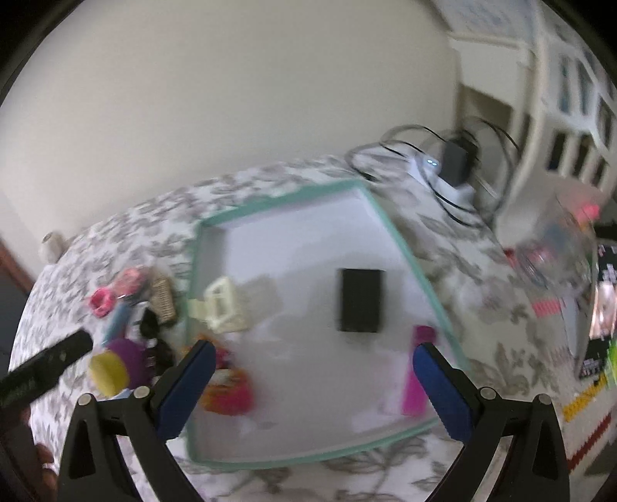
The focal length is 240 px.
As seen in the photo, which lies farther from the camera: pixel 444,111 or pixel 389,233?
Answer: Pixel 444,111.
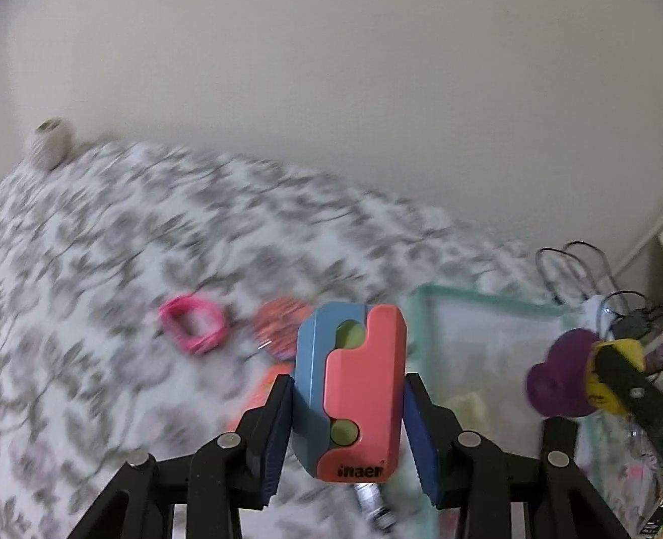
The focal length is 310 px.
As seen in the photo, which lies farther from the camera: pixel 455,528 or pixel 438,386?
Answer: Pixel 438,386.
